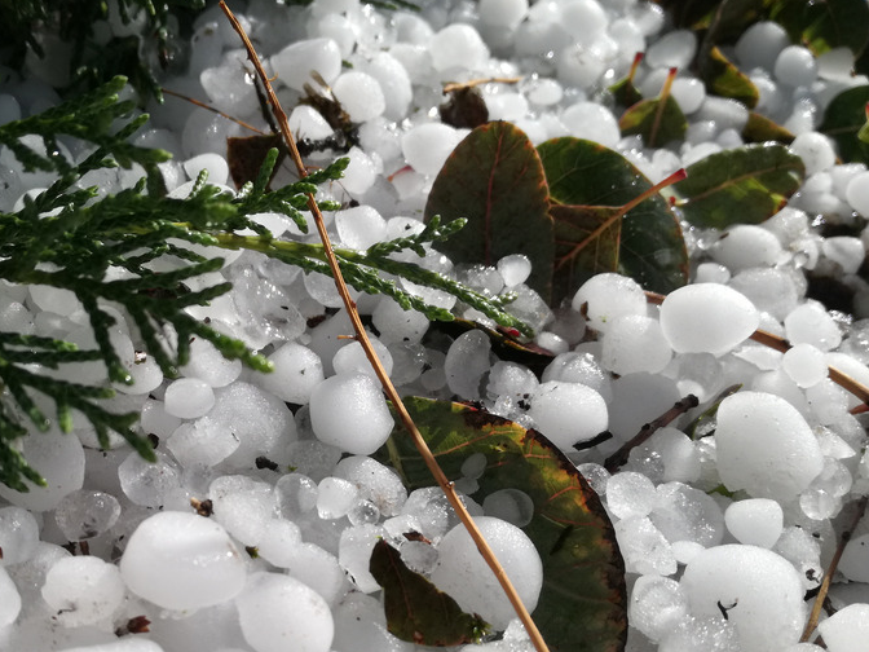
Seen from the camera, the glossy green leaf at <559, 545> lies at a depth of 14.9 cm.
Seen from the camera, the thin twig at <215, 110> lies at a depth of 19.6 cm.
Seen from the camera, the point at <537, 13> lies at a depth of 23.3 cm.
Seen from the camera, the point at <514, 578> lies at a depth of 14.3 cm.
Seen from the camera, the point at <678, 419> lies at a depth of 16.7 cm.
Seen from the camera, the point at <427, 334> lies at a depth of 17.2 cm.
